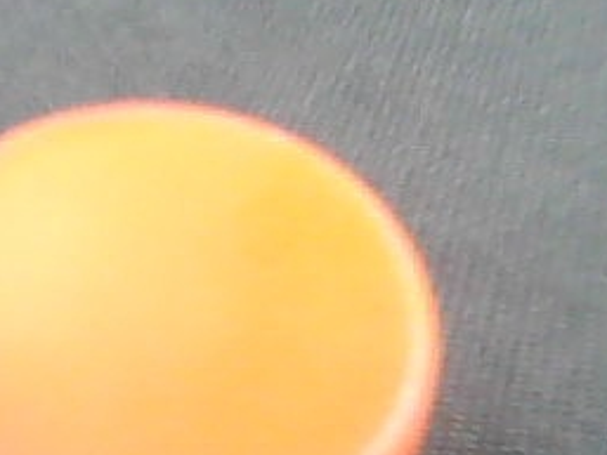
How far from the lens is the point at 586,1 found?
0.23 metres

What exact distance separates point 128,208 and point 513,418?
0.10m

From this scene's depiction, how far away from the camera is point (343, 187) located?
0.09 metres

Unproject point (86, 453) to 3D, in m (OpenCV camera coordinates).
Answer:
(-0.013, 0.013, 0.070)

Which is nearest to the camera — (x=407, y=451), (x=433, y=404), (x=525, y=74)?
(x=407, y=451)

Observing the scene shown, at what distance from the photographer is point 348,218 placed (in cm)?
8.7

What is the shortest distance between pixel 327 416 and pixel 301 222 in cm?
1.6

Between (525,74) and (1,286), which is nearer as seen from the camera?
(1,286)

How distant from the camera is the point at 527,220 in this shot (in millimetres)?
194

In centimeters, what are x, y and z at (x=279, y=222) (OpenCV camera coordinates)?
(-0.2, 0.0, 8.5)

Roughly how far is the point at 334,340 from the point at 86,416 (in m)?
0.02

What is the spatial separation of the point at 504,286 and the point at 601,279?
0.02 metres

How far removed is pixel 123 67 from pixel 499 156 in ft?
0.21

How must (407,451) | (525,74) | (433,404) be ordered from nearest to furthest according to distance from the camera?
(407,451) < (433,404) < (525,74)

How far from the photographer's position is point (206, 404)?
7.4 cm

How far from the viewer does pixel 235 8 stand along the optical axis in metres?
0.21

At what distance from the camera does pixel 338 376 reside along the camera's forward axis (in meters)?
0.08

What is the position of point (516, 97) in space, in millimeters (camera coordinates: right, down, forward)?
(37, -23, 211)

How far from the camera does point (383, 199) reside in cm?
19.1

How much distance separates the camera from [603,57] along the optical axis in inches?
8.73
